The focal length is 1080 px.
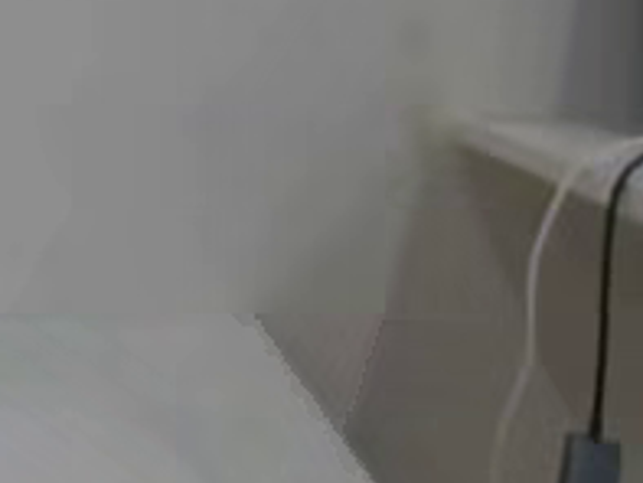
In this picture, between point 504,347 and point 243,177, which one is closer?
point 243,177

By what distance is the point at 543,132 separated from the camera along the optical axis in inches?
30.95

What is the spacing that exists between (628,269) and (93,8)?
18.12 inches

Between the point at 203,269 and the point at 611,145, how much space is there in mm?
296

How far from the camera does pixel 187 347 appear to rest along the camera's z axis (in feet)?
2.40

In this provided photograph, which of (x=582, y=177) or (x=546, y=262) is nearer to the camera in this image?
(x=582, y=177)

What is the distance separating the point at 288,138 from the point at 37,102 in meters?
0.18

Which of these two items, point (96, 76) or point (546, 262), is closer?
point (96, 76)

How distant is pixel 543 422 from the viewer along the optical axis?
2.990ft

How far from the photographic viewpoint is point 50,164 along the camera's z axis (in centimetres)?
74.8

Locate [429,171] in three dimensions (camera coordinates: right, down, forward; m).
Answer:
(0.078, -0.052, 0.835)

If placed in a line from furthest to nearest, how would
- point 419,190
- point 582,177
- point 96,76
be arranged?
point 419,190
point 96,76
point 582,177

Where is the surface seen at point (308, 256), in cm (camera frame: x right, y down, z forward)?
(-1.2, 1.2, 82.0)

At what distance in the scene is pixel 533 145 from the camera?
70.8 centimetres

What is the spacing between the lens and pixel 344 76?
799mm

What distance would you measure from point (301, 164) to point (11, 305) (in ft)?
0.77

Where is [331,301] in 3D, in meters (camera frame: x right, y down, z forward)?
(0.005, 0.047, 0.834)

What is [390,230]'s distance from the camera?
2.741 feet

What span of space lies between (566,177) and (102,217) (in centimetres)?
32.1

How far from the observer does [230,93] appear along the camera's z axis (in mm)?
776

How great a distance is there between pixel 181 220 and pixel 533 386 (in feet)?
1.07

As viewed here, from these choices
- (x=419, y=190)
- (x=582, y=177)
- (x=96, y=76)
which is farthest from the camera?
(x=419, y=190)

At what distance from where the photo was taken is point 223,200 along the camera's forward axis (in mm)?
792
